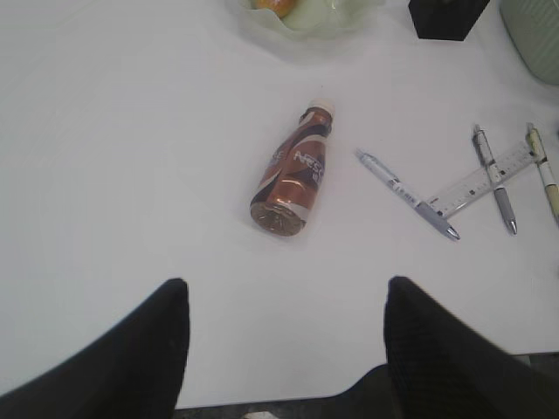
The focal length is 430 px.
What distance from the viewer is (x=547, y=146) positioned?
55.8 cm

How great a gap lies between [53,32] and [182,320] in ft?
1.755

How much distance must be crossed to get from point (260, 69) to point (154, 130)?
0.524 feet

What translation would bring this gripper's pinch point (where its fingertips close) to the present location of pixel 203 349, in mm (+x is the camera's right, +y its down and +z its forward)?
(-71, 106, 264)

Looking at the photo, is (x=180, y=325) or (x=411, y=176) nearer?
(x=180, y=325)

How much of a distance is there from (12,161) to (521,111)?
61.6 cm

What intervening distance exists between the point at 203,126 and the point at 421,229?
271 millimetres

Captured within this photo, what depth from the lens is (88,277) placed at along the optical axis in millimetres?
398

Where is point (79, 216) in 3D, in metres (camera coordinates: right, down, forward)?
(-0.196, 0.021, 0.423)

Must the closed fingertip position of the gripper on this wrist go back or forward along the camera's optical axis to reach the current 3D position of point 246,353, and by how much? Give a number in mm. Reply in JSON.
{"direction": "forward", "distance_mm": 268}

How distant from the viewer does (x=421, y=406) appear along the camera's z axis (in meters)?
0.095

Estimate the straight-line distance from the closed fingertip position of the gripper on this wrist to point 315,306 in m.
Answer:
0.308

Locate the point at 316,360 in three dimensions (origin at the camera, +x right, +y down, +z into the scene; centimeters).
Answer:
(3.4, 15.1, 39.5)

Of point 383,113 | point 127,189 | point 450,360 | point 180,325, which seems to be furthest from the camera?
point 383,113

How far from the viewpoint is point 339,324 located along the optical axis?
0.413m

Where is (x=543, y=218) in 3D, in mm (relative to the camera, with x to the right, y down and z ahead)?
(307, 27, 504)

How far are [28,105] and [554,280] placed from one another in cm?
60.2

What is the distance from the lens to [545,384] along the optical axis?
70mm

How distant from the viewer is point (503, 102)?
0.584m

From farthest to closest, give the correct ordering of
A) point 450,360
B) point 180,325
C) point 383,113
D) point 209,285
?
point 383,113
point 209,285
point 180,325
point 450,360

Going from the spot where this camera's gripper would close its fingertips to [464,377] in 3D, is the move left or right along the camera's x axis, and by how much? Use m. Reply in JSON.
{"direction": "right", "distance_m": 0.029}

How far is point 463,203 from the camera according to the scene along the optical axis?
493 mm

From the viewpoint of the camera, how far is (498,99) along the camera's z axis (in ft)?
1.916

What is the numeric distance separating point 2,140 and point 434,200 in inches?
18.52

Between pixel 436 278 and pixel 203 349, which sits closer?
pixel 203 349

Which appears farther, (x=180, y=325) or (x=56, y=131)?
(x=56, y=131)

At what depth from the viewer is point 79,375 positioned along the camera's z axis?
0.240 feet
